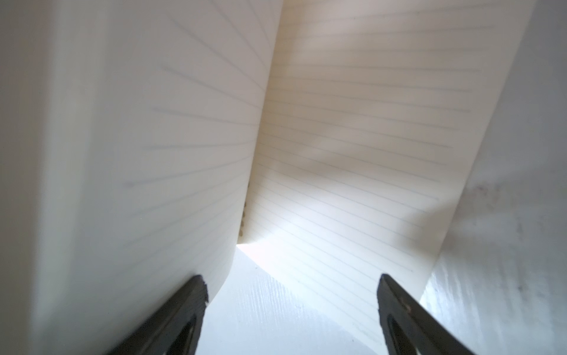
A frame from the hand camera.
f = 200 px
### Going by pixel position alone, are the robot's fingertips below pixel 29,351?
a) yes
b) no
b

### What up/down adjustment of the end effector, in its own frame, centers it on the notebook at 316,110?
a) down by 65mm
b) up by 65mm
b

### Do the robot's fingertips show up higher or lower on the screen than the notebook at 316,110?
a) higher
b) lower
b

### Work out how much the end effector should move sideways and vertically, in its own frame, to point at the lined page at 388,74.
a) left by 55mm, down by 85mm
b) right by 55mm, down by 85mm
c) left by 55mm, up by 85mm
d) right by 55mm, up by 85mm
d

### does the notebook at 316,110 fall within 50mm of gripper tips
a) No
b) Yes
a

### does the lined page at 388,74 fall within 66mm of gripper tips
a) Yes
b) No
b

